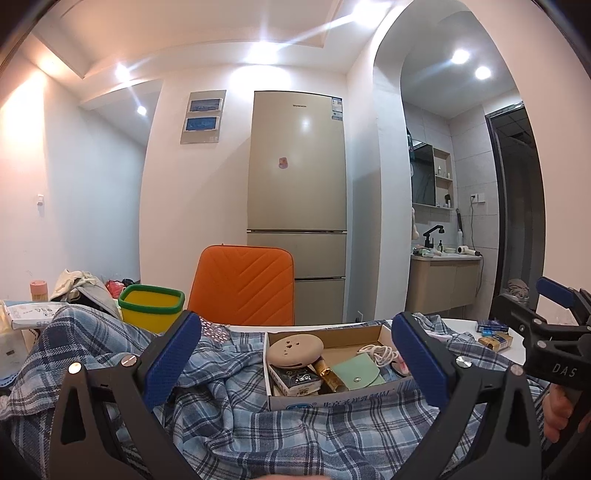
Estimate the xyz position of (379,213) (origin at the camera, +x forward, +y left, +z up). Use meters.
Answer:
(1.306, -0.519, 0.203)

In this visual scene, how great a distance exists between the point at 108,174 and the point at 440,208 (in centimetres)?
392.3

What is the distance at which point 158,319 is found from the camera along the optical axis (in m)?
0.344

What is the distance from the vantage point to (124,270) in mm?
2615

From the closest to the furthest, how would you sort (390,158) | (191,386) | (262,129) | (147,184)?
(191,386)
(262,129)
(390,158)
(147,184)

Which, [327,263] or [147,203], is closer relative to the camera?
[327,263]

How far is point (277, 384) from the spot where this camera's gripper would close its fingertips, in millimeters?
188

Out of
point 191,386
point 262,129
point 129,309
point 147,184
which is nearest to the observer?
point 191,386

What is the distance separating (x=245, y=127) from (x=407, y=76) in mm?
1488

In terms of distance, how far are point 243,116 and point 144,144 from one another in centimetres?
244.6

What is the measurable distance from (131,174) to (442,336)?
3819mm

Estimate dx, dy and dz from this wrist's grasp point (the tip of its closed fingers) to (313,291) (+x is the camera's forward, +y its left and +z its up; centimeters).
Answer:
(104.0, -10.1, -20.3)

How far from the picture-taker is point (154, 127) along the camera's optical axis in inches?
56.25

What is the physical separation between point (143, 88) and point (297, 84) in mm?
1573

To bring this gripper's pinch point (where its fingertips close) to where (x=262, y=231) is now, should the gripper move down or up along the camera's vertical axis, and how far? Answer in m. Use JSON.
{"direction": "up", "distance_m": 0.108}

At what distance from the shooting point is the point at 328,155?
1141 mm

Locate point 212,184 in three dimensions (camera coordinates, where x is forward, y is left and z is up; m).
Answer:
(1.542, 0.593, 0.450)

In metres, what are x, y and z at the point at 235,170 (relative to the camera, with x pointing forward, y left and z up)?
(1.557, 0.427, 0.559)

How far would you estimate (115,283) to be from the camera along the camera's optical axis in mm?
2120

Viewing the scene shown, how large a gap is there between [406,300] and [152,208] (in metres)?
2.018

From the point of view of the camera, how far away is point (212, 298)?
2.343 ft

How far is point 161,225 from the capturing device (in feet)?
4.938

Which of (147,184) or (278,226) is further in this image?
(147,184)

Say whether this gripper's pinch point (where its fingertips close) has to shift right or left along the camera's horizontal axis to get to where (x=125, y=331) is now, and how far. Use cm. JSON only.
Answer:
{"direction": "left", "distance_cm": 17.9}

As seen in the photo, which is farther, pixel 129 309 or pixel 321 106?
pixel 321 106

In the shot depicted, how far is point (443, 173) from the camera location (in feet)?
5.763

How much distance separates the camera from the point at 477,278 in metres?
1.440
